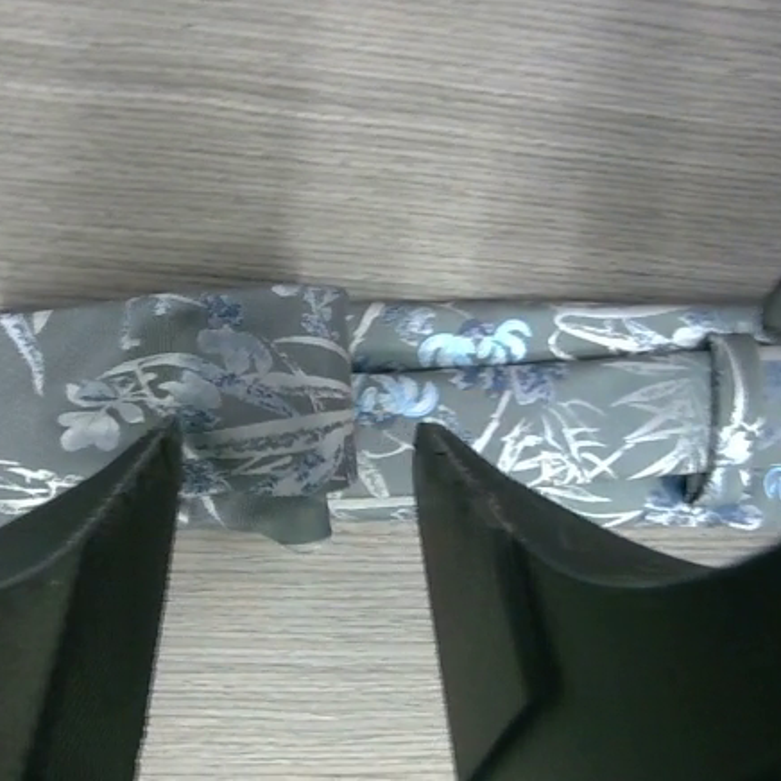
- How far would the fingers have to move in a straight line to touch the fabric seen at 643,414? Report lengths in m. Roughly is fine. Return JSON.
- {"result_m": 0.09}
